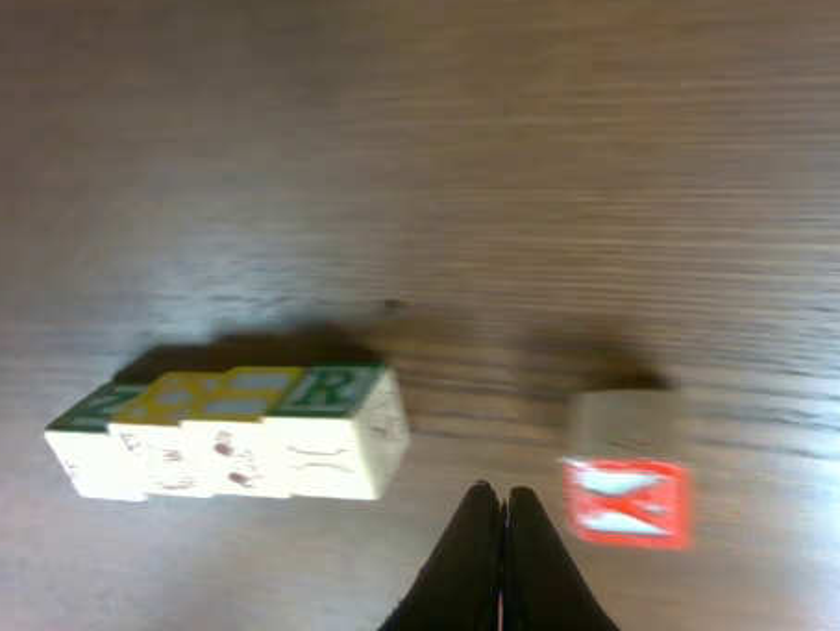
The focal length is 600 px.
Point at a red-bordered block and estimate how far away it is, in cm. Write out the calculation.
Location: (624, 493)
Endpoints: (567, 504), (687, 504)
Span in pixels = 687 - 567 = 120 px
Actual span ≈ 3.1 cm
Depth = focal length · actual span / span in pixels = 600 · 3.1 / 120 = 15.5 cm
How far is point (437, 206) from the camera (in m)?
0.163
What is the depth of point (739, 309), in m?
0.157
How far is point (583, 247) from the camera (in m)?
0.159
